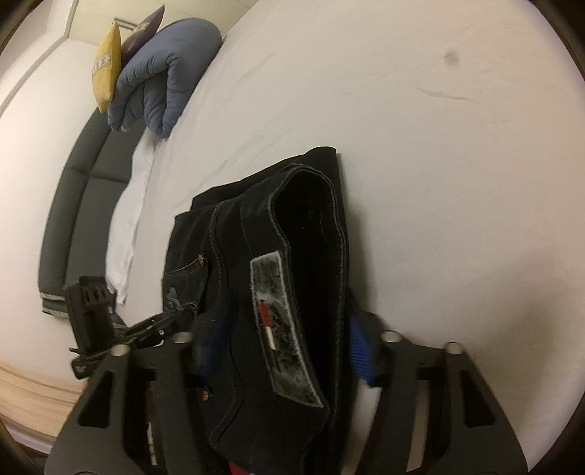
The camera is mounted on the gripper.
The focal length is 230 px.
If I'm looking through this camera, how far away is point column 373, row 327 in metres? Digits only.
0.082
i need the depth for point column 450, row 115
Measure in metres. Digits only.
0.093
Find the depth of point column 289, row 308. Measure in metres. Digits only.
0.094
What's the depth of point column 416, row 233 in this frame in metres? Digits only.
0.102
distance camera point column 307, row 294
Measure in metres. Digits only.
0.112
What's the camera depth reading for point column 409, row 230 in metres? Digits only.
0.105
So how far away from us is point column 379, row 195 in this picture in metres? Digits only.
0.122
